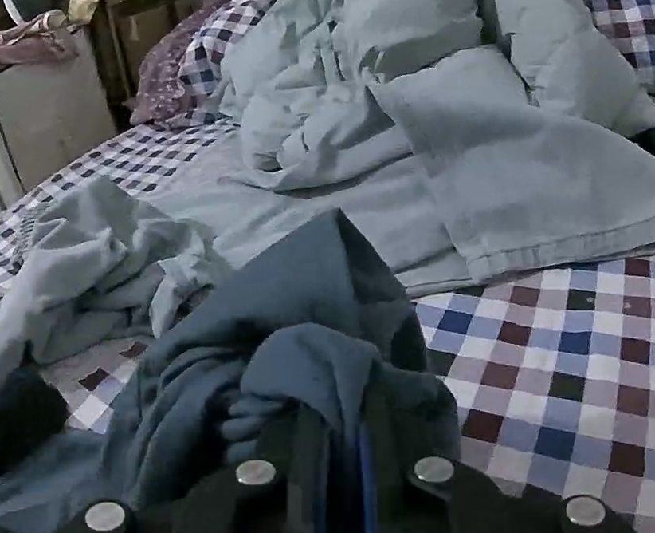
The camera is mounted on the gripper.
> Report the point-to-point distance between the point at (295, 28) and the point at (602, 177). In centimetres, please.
It's about 54.6 centimeters.
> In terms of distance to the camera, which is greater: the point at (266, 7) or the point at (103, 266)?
The farther one is the point at (266, 7).
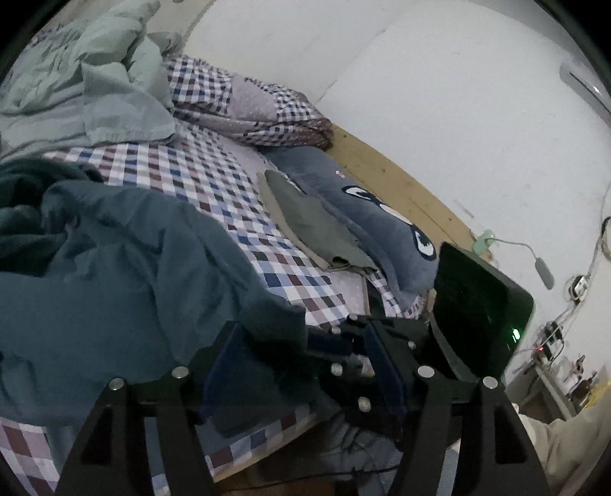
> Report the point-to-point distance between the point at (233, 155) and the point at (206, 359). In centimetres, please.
It's about 77.3 centimeters.
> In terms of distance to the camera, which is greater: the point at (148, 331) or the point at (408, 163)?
The farther one is the point at (408, 163).
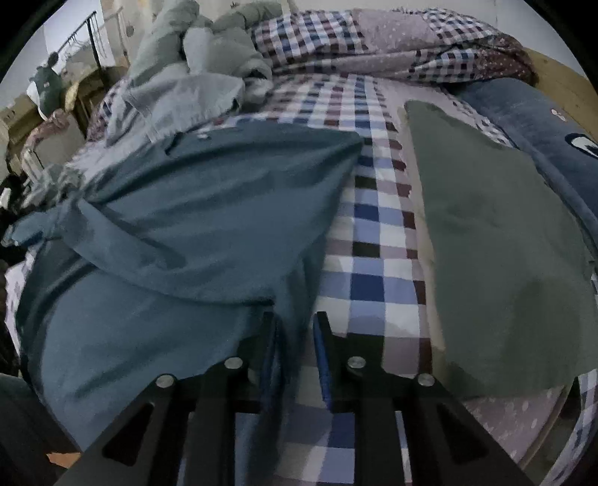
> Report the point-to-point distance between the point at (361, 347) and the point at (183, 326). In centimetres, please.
It's about 11.9 centimeters.
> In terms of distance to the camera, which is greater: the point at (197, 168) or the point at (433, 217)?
The farther one is the point at (197, 168).
